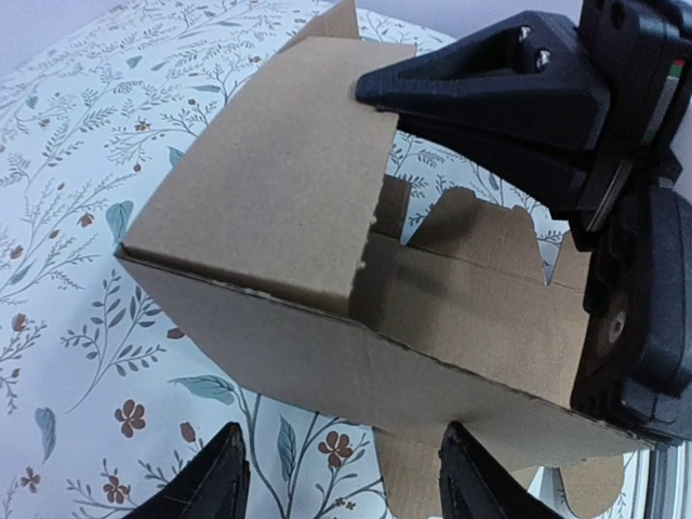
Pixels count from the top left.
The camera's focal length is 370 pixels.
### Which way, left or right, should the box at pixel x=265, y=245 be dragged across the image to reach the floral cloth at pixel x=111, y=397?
left

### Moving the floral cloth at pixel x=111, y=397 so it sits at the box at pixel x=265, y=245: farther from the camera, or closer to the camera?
closer

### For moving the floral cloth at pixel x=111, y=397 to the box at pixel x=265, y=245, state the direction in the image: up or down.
up

